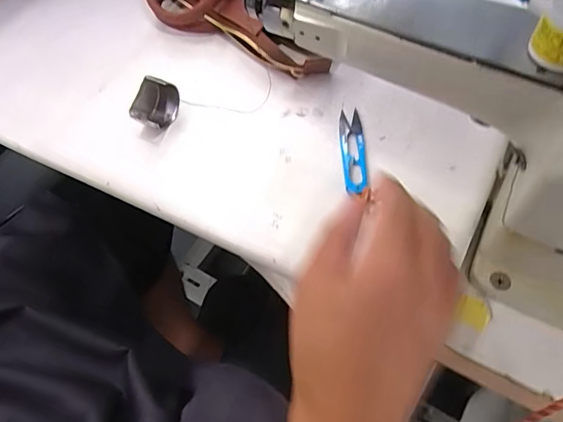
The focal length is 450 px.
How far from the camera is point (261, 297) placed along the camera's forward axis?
3.434 feet

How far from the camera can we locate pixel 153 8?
495 mm

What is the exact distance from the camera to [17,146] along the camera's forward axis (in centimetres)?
44.2

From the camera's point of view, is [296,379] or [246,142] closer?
[296,379]

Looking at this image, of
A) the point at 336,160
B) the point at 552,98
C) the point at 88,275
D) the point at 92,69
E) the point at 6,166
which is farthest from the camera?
the point at 6,166

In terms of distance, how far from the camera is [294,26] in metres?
0.32

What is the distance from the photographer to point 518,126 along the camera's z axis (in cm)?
28.0

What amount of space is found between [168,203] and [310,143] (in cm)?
13.9

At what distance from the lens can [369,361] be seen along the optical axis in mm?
207

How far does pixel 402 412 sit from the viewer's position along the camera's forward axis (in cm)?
20.8

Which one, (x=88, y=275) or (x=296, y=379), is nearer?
(x=296, y=379)

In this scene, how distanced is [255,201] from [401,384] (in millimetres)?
213

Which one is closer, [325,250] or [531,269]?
[325,250]

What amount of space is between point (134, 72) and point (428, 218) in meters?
0.37

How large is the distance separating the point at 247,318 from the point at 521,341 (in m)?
0.80

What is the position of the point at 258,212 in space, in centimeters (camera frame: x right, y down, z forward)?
(-1.9, 0.1, 37.5)

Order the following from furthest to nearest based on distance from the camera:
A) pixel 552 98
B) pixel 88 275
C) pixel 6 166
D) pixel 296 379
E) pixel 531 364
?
pixel 6 166 > pixel 88 275 > pixel 531 364 > pixel 552 98 > pixel 296 379

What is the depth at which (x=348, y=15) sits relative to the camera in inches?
11.61

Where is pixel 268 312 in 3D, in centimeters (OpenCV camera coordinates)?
(-3.1, 23.7, 104.1)

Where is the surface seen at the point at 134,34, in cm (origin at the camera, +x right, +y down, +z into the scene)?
(-17.1, -20.6, 51.8)

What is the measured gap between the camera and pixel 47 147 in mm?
441

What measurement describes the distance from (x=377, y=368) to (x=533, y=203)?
0.16 metres

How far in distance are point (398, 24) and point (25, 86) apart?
0.41 metres
